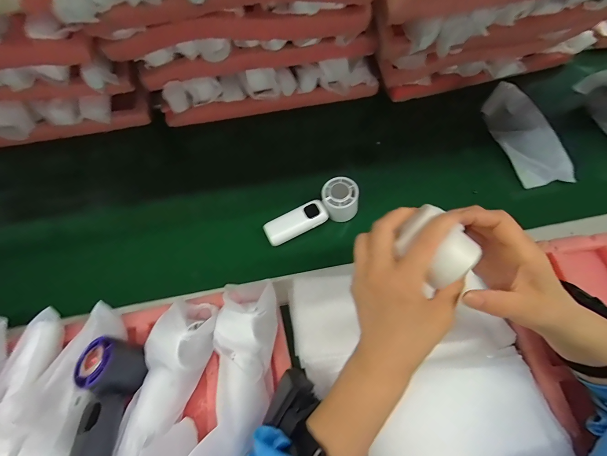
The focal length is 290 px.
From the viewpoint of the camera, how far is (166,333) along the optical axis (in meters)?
0.324

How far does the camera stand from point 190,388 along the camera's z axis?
1.044 feet

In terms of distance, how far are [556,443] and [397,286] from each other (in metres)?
0.294

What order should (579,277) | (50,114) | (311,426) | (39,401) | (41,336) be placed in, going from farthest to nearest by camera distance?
(50,114), (579,277), (41,336), (39,401), (311,426)

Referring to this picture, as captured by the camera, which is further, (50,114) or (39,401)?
(50,114)

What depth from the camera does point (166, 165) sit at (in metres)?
0.693

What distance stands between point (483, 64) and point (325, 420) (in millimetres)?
676

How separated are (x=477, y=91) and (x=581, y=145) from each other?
0.786 ft

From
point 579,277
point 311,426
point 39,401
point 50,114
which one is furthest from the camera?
point 50,114

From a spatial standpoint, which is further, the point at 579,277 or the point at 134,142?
the point at 134,142

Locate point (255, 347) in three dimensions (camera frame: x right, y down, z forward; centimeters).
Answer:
(-5.3, 13.3, 32.4)

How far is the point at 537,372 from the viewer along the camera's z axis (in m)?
0.352

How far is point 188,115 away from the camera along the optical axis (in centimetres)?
56.5

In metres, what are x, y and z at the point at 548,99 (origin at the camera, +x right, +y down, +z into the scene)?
(0.540, -0.284, 0.639)

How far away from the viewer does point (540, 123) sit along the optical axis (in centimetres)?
50.0

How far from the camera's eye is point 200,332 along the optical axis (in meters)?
0.330

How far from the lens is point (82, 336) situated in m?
0.329

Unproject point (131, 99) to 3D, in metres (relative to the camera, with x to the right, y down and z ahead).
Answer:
(-0.333, -0.249, 0.561)

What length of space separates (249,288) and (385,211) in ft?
1.540

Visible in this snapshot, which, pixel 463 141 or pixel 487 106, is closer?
pixel 487 106

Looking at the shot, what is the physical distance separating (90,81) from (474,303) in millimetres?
637

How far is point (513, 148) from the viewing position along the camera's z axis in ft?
1.693

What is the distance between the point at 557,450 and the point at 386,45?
0.598 m
